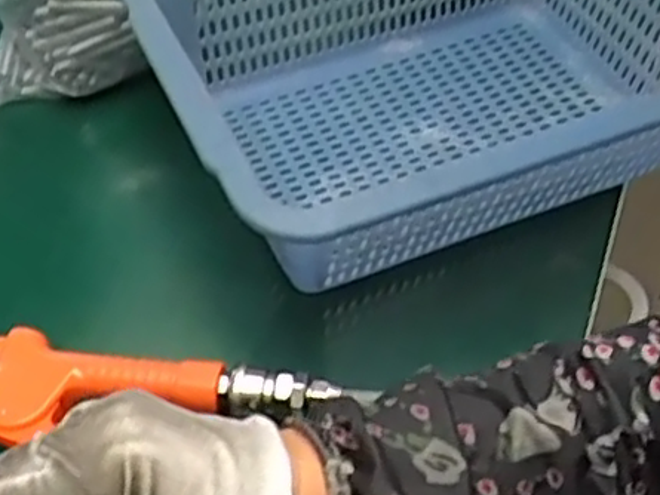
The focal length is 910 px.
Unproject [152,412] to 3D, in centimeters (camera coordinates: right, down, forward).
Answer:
(-6.4, 6.0, 32.1)

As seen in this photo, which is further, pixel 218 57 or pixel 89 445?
pixel 218 57

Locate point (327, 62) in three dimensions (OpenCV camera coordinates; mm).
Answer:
(-2, -118, 593)

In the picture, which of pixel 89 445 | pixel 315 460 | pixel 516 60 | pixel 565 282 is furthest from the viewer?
pixel 516 60

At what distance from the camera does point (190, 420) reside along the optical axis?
333mm

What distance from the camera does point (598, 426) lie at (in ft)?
1.128

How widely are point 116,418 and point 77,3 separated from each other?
1.001 ft

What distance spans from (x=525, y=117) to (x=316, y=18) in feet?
0.476

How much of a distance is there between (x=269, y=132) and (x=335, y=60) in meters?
0.075

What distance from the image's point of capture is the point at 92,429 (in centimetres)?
31.0

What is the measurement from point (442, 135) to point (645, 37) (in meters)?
0.134

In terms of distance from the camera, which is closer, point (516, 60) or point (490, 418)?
point (490, 418)

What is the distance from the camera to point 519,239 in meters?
0.505

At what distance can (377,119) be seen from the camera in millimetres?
569

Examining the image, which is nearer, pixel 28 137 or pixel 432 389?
pixel 432 389

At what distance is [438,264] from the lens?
1.610 ft

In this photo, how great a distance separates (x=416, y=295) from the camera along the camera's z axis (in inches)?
19.01

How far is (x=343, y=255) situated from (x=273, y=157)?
0.120 m

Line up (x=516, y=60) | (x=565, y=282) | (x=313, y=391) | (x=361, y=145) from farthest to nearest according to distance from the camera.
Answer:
(x=516, y=60) → (x=361, y=145) → (x=565, y=282) → (x=313, y=391)

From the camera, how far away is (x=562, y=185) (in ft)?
1.610

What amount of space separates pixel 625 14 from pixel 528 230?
17.2cm

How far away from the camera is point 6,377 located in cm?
41.3

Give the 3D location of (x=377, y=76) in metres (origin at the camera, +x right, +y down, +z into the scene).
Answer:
(0.030, -0.110, 0.597)
